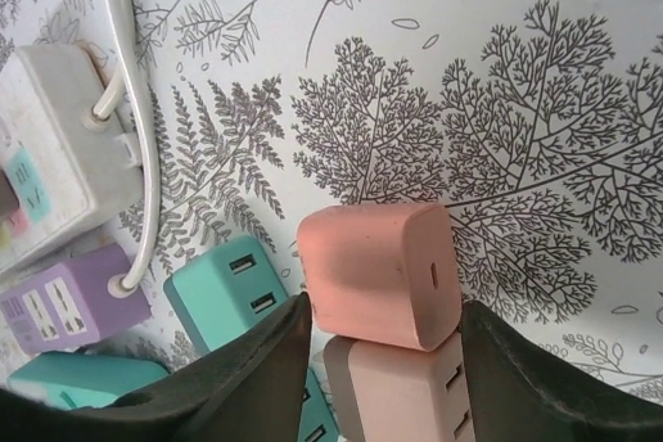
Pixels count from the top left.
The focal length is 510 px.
**Question:** To reach the white power strip from the image centre, should the gripper move towards or away from the image's left edge?
**Answer:** towards

**Question:** Discarding the one that sits higher in the picture, which of the purple socket block at pixel 64,307 or the white power strip is kept?
**Answer:** the purple socket block

